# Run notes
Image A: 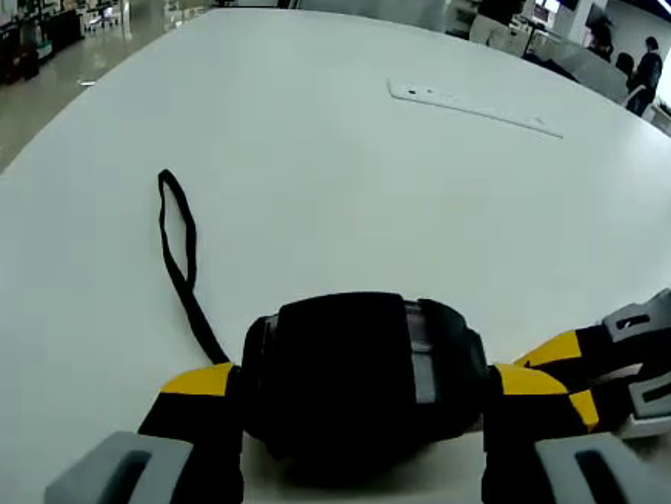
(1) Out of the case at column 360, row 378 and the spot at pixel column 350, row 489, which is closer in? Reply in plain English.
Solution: The case at column 360, row 378.
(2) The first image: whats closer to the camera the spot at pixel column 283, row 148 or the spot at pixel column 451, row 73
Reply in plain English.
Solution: The spot at pixel column 283, row 148, by the look of it.
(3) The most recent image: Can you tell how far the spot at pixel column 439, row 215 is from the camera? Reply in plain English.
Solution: 23.6 centimeters.
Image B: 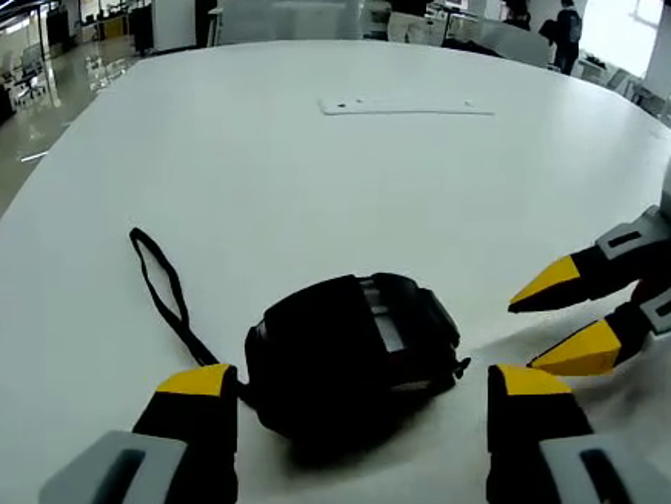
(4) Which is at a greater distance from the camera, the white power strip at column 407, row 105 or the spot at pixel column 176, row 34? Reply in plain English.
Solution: Looks like the spot at pixel column 176, row 34.
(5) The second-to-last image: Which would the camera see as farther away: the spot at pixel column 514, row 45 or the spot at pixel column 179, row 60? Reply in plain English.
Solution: I'd go with the spot at pixel column 514, row 45.
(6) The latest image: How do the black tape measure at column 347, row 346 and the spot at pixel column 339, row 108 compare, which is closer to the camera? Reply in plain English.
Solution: The black tape measure at column 347, row 346.
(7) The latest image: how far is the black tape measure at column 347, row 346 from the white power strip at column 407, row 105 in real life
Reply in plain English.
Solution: The distance is about 44.0 centimeters.
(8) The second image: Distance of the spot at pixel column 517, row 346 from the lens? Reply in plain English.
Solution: Its depth is about 18.1 centimeters.
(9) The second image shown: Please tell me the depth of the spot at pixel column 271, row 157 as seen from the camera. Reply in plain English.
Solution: Looks like 32.2 centimeters.
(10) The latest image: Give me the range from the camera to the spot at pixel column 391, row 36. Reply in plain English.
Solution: 244.0 centimeters.
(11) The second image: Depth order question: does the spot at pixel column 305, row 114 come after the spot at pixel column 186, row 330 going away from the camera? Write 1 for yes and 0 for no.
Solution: 1
